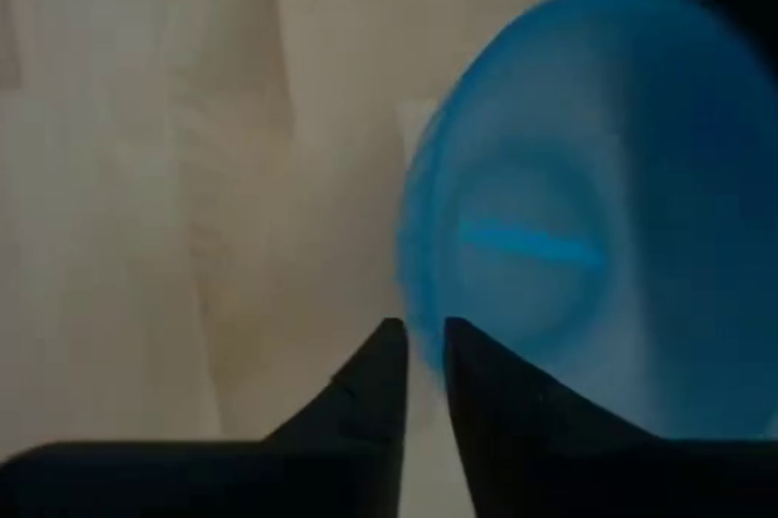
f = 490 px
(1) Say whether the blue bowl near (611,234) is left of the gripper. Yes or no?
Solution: No
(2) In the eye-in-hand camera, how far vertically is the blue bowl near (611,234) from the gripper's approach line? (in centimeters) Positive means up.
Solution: 0.3
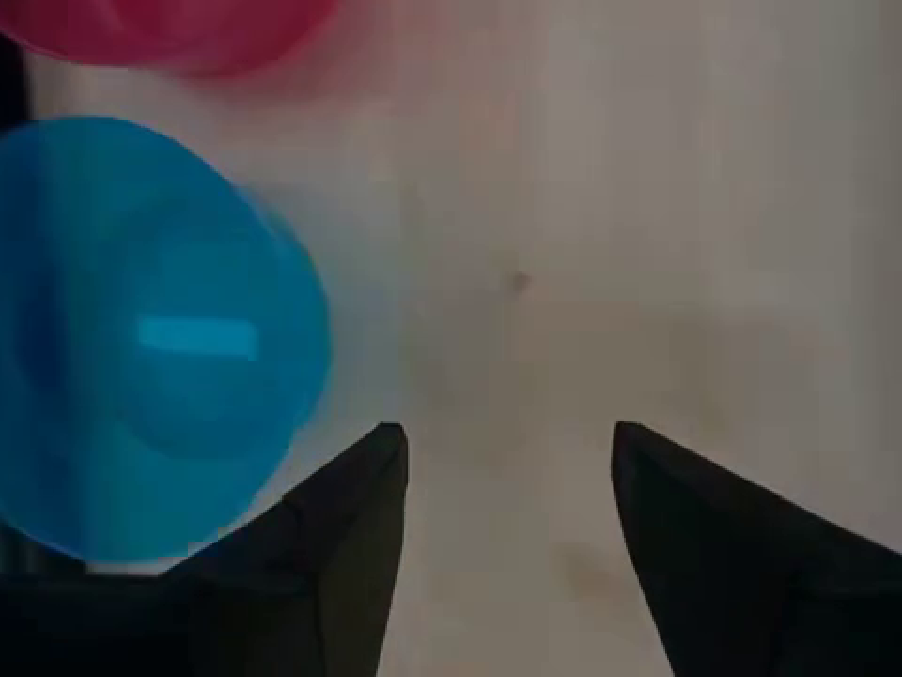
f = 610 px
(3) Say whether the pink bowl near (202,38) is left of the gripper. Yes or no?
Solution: Yes
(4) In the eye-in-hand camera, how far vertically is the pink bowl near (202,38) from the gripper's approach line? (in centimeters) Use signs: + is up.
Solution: 8.0
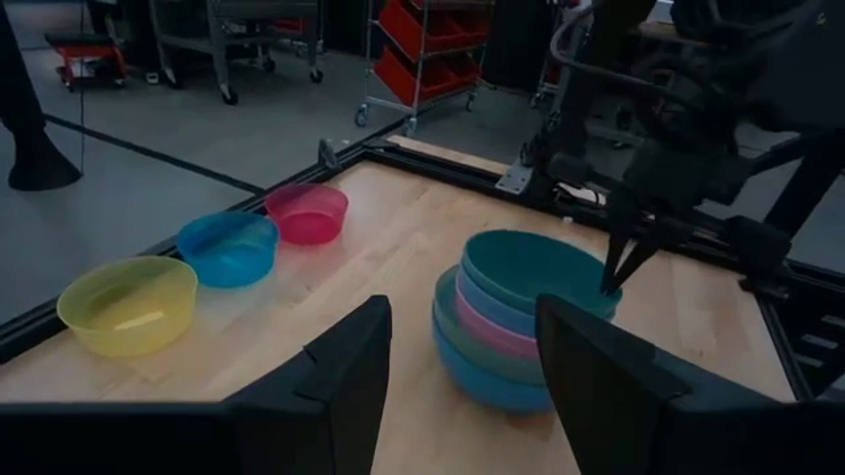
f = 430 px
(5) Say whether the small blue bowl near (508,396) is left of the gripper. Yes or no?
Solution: No
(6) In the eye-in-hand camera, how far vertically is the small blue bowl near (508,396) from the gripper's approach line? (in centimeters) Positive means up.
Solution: -19.0
